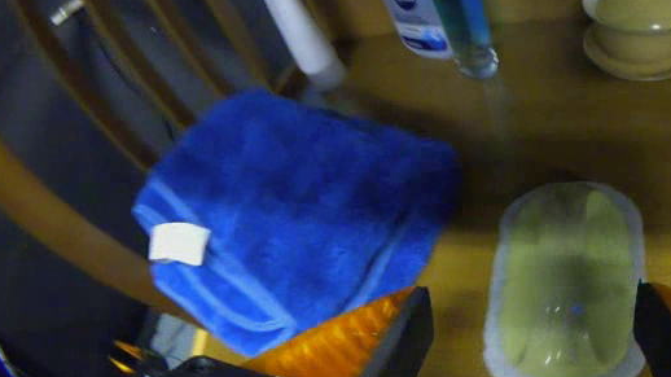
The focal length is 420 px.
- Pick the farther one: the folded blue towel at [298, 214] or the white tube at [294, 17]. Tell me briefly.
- I think the white tube.
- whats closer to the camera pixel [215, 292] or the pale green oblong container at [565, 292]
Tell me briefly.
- The pale green oblong container at [565, 292] is closer to the camera.
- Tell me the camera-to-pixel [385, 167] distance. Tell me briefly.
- Close to 21.8 centimetres.
